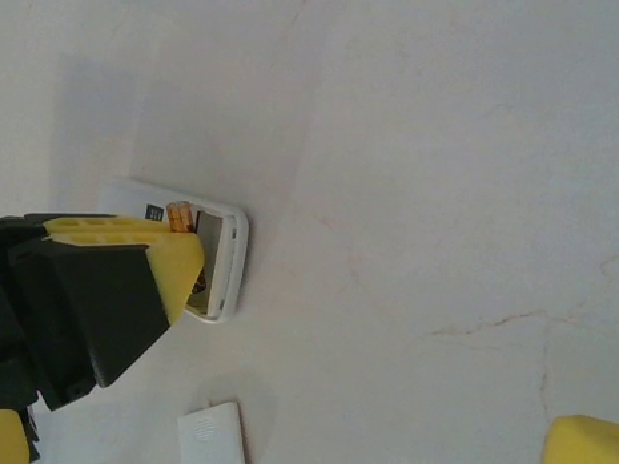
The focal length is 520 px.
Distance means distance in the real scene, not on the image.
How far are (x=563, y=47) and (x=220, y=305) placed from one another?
0.539 ft

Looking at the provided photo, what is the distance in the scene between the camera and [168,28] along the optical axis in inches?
11.84

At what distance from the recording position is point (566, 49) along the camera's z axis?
15.3cm

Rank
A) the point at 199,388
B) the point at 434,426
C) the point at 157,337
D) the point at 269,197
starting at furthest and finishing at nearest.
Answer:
the point at 199,388 > the point at 269,197 > the point at 157,337 > the point at 434,426

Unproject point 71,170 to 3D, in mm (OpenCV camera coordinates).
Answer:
(-180, -46, 385)

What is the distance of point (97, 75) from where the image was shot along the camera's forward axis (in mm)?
363

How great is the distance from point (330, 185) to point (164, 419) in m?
0.17

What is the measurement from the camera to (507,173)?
16.1 centimetres

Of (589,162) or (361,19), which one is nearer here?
(589,162)

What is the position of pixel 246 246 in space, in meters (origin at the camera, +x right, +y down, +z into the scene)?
(-0.029, 0.007, 0.241)

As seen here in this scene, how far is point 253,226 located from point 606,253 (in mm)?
142

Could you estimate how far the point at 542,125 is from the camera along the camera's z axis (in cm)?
15.5

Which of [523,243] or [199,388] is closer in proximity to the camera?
[523,243]

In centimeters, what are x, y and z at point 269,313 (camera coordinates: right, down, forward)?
(-1.8, 3.6, 22.7)

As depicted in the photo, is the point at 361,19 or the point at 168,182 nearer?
the point at 361,19

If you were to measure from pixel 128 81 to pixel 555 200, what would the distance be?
272mm

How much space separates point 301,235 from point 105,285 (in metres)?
0.08

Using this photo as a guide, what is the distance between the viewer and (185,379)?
10.53 inches

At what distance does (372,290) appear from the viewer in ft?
0.63

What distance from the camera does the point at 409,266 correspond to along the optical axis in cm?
18.2

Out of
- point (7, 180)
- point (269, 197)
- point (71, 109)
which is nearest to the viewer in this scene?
point (269, 197)

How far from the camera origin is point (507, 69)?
0.16m

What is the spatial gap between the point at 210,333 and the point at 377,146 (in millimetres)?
125
